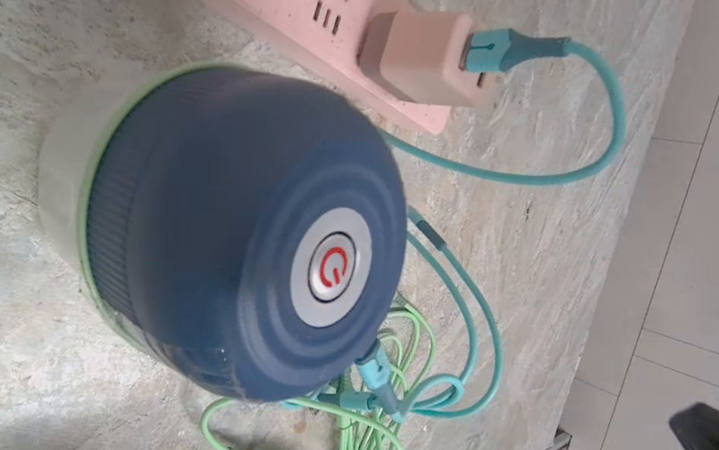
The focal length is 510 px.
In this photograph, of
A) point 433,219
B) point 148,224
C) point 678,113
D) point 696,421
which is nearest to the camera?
point 148,224

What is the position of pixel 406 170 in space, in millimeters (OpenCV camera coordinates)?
(26, -31, 336)

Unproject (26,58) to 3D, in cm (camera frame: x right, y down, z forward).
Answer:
(-11.1, -5.2, 15.9)

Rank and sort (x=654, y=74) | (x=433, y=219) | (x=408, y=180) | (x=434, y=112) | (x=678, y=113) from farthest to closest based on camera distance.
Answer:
(x=678, y=113), (x=654, y=74), (x=433, y=219), (x=408, y=180), (x=434, y=112)

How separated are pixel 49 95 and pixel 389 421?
0.312 m

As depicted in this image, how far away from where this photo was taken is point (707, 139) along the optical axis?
728mm

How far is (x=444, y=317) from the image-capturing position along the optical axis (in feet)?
1.392

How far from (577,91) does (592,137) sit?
0.248 ft

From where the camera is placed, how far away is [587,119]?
545mm

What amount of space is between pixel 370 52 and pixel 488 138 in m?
0.196

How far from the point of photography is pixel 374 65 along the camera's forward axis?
9.05 inches

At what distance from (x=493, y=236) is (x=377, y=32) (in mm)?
259

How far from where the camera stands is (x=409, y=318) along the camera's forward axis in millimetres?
383

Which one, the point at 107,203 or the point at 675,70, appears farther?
the point at 675,70

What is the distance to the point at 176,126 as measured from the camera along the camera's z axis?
4.58 inches

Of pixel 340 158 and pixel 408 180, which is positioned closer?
pixel 340 158

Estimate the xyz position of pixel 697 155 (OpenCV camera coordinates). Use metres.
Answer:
(0.420, -0.080, 0.732)

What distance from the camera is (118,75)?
7.20 inches

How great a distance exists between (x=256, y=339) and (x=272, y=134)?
4.3 cm

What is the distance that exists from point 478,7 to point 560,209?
0.262 meters

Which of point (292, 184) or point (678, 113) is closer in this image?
point (292, 184)

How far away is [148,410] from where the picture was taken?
226mm

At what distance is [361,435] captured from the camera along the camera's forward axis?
37.0cm
